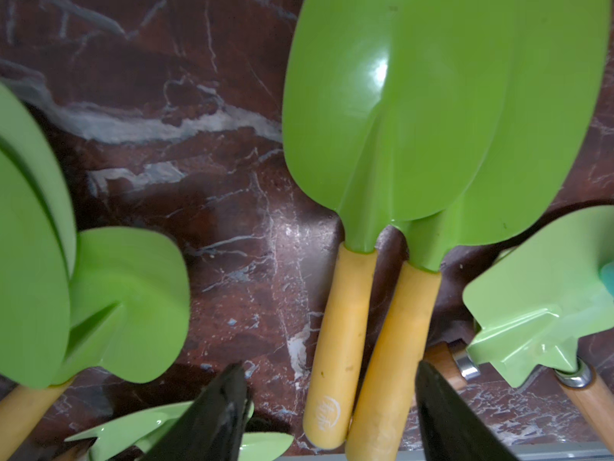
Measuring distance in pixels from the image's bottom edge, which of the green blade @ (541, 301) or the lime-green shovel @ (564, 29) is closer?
the green blade
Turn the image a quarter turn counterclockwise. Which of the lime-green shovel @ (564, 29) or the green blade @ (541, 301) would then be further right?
the green blade
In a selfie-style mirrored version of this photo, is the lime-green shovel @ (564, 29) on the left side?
yes
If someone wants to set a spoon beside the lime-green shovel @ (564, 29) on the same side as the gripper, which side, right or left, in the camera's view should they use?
left
